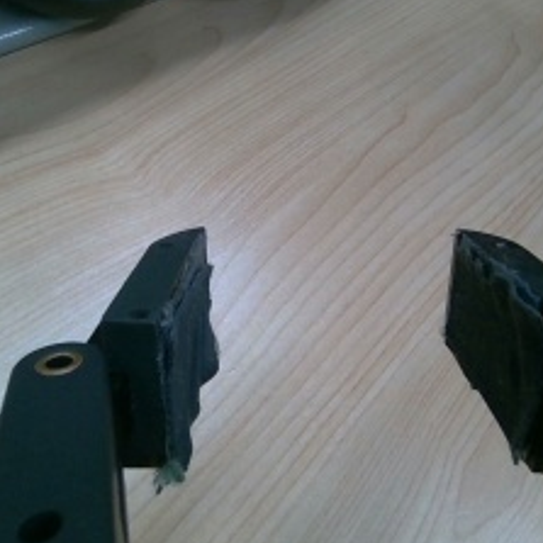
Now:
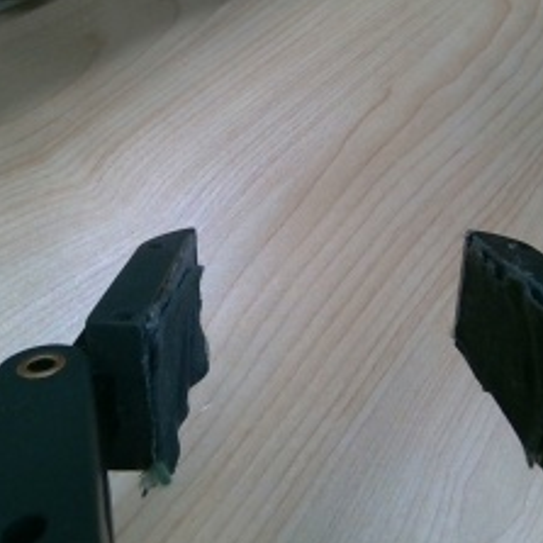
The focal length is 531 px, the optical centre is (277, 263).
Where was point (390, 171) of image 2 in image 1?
[404, 185]
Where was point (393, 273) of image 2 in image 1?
[403, 273]
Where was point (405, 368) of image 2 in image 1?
[411, 357]
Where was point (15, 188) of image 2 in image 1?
[74, 176]
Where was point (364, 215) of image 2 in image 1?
[378, 221]
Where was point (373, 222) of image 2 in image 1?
[386, 228]
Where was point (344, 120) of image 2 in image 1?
[363, 138]
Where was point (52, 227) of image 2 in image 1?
[103, 210]
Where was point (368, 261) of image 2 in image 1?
[381, 261]
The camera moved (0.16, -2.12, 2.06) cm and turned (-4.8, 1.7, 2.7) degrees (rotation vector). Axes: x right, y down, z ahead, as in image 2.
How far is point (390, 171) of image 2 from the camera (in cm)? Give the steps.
In image 1: (404, 185)
Lens distortion: small
Without the rotation = (404, 185) rotated by (4.8, -1.7, -2.7) degrees = (384, 134)
Disparity in y = 134 - 171 = -37 px
Pixels from centre = 134 - 263 = -129 px
Depth = (focal length · move down - pixels from centre · move ahead) / disparity = (531 · (-2.12) - (-129) · 2.06) / (-37) = (-1125.72 - (-265.74)) / (-37) = -859.98 / (-37) = 23.2 cm
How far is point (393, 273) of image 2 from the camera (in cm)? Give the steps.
In image 1: (403, 273)
Lens distortion: small
Without the rotation = (403, 273) rotated by (4.8, -1.7, -2.7) degrees = (386, 223)
Disparity in y = 223 - 273 = -50 px
Pixels from centre = 223 - 263 = -40 px
Depth = (focal length · move down - pixels from centre · move ahead) / disparity = (531 · (-2.12) - (-40) · 2.06) / (-50) = (-1125.72 - (-82.4)) / (-50) = -1043.32 / (-50) = 20.9 cm
